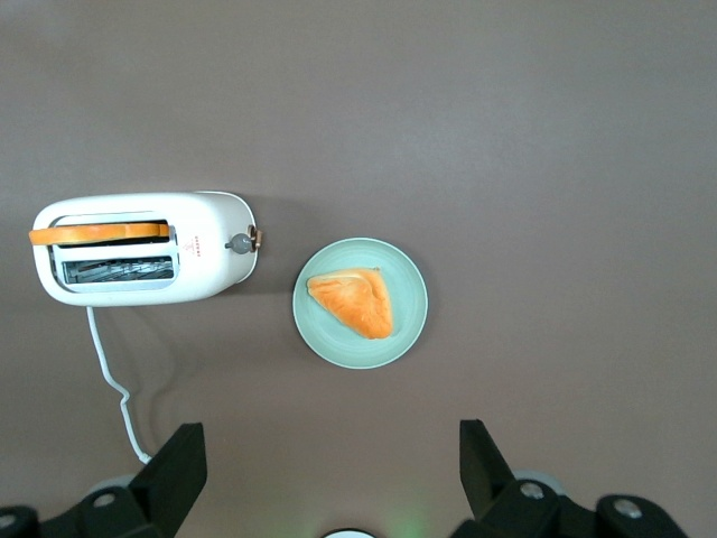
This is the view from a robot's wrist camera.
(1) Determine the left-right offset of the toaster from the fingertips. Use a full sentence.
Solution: The arm's lateral step to align the jaws with the toaster is 0.236 metres left.
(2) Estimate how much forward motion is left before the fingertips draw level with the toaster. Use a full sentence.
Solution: Looking down the gripper's axis, the fingertips are behind the toaster by 0.344 metres.
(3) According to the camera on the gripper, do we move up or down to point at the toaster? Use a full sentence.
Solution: To be aimed dead at the toaster, I should move in my camera view up.
